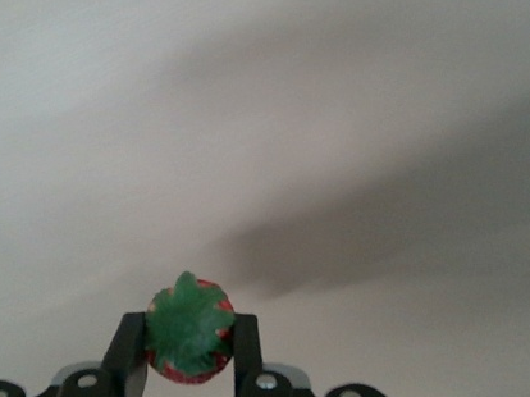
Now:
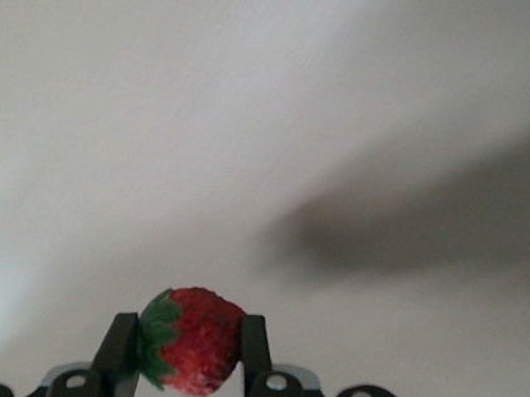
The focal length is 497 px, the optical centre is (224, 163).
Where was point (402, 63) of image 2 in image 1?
[68, 258]
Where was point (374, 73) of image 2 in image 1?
[48, 260]
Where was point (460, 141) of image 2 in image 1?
[103, 319]
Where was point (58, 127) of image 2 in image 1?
out of view
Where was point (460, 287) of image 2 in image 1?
out of view
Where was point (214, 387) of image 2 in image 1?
moved
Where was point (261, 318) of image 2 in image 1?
on the gripper
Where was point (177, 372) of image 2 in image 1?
moved
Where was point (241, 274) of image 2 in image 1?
out of view
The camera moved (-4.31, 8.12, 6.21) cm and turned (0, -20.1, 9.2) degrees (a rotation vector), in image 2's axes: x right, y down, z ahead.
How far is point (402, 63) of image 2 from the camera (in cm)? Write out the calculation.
Match in image 1: (68, 258)
Lens distortion: small
With the camera's turn undone = (68, 258) rotated by (0, 20.1, -9.2) degrees = (263, 263)
Shift in y = 263 - 63 = 200 px
Pixels from centre = 263 - 163 = 100 px
Depth = (focal length * move down - pixels from centre * move ahead) / shift = (497 * 8.12 - 100 * 6.21) / 200 = (4035.64 - 621) / 200 = 3414.64 / 200 = 17.1 cm
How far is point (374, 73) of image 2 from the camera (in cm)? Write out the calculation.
Match in image 1: (48, 260)
Lens distortion: small
With the camera's turn undone = (48, 260) rotated by (0, 20.1, -9.2) degrees = (245, 267)
Shift in y = 267 - 73 = 194 px
Pixels from centre = 267 - 163 = 104 px
Depth = (focal length * move down - pixels from centre * move ahead) / shift = (497 * 8.12 - 104 * 6.21) / 194 = (4035.64 - 645.84) / 194 = 3389.8 / 194 = 17.5 cm
